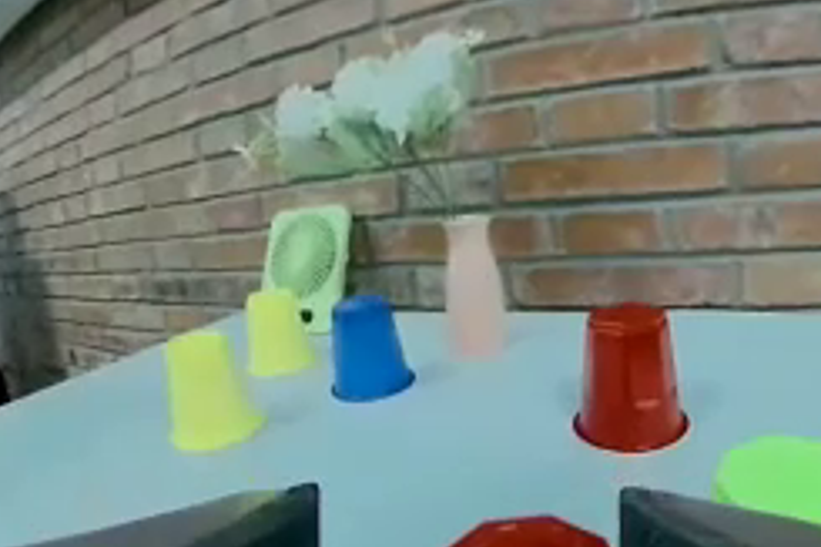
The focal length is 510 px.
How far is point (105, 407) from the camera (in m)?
0.42
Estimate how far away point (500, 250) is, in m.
0.57
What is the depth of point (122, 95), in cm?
81.9
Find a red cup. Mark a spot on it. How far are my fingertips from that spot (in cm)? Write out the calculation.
Where the fingertips would meet: pixel (428, 494), depth ≈ 10.7 cm
Red cup: pixel (631, 377), depth ≈ 27.8 cm
Ahead = object depth - fingertip depth = 27.8 - 10.7 = 17.1 cm
Right of the fingertips ≈ 10.5 cm
Down from the fingertips ≈ 1.7 cm
Total distance = sqrt(ahead^2 + right^2 + down^2) = sqrt(17.1^2 + 10.5^2 + 1.7^2) = 20.1 cm
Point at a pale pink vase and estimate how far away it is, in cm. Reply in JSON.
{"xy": [474, 270], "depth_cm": 46.5}
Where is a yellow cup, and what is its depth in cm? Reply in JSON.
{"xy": [212, 414], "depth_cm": 34.0}
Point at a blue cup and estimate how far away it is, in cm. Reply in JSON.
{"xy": [363, 330], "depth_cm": 39.7}
